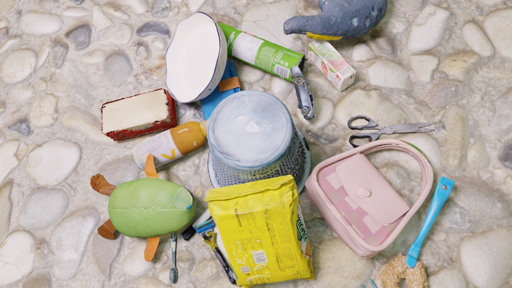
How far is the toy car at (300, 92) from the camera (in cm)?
78.5
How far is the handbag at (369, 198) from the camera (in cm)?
71.6
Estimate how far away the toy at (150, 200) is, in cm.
77.6
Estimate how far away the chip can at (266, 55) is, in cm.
85.7
